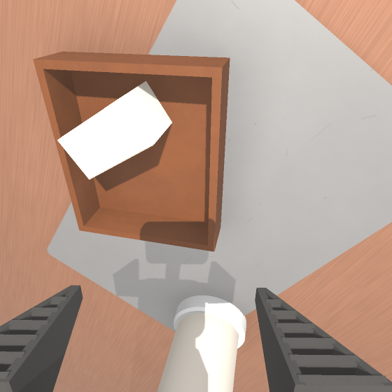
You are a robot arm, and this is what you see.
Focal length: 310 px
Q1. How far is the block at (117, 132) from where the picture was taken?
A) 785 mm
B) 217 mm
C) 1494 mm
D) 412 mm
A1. B) 217 mm

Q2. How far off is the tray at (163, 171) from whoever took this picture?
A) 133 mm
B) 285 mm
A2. B) 285 mm

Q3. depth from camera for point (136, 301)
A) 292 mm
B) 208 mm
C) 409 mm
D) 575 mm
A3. C) 409 mm

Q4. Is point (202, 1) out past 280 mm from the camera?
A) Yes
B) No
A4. B) No

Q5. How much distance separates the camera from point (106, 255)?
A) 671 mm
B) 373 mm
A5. B) 373 mm

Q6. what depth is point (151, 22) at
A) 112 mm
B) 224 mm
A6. B) 224 mm

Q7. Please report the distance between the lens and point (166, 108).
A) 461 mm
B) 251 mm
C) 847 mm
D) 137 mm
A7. B) 251 mm

